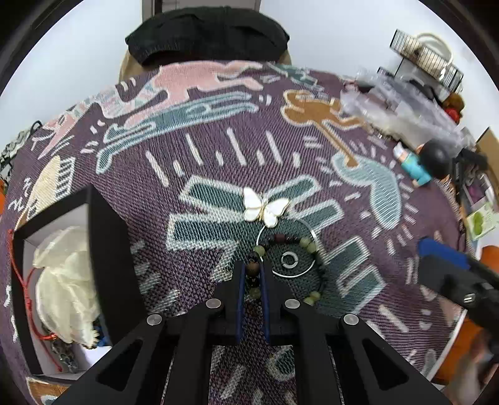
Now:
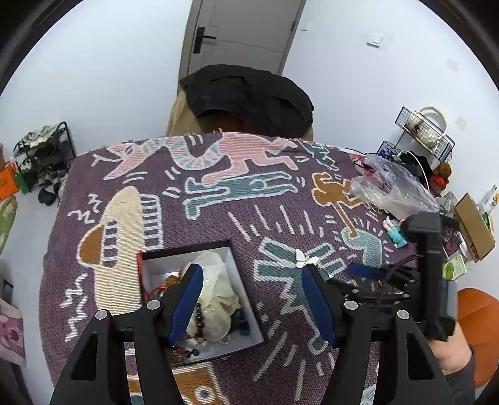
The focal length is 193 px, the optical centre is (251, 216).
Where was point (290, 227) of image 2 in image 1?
[240, 156]
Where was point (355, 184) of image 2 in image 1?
[346, 99]
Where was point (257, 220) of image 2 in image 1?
[186, 153]
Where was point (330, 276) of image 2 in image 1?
[313, 232]
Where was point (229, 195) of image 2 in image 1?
[153, 130]
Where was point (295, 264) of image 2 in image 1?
[243, 214]
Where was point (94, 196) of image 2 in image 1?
[28, 180]
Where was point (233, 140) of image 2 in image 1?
[173, 72]
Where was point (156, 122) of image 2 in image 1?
hidden
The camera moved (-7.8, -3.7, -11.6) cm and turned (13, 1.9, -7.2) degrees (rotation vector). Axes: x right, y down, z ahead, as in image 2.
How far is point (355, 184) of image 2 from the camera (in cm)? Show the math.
Match in image 1: (346, 99)
Lens distortion: too large to triangulate
Depth by eye ≈ 39.3 cm
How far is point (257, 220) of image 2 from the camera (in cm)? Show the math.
Match in image 1: (186, 153)
Lens distortion: too large to triangulate
Depth by eye ≈ 30.7 cm
